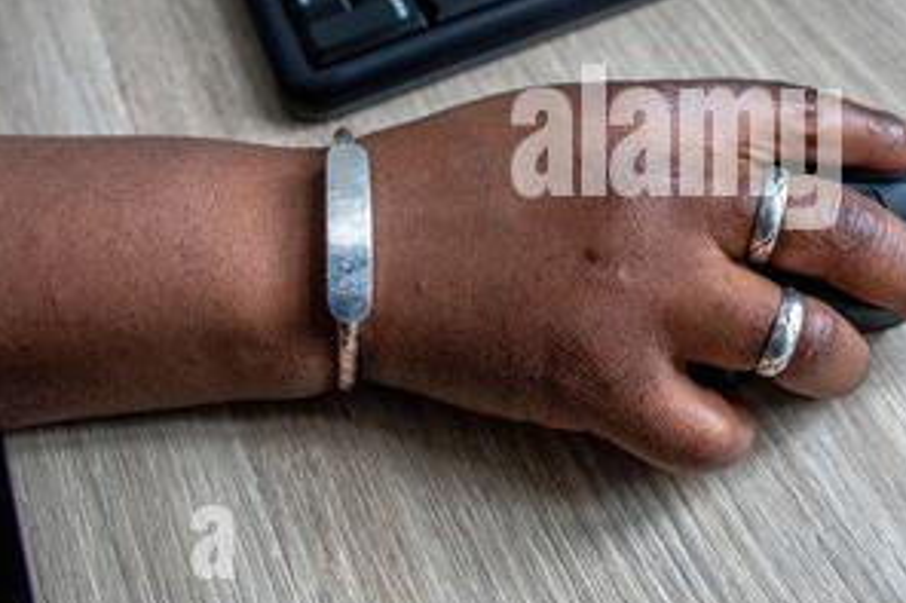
Question: What's the range from the camera to the computer mouse located at x=849, y=307?
Answer: 0.436 m

Question: Sanity check: how long is the silver bracelet located at x=350, y=249 really?
Answer: 0.066 m

Question: I'd like the distance from the camera to the silver bracelet located at x=350, y=249.
Answer: 0.418 m

Question: What does the silver ring located at x=769, y=215 measure lengthwise?
Answer: 0.026 m

Question: how long is the keyboard key located at x=362, y=29 actually, not in the image
Answer: 0.032 m

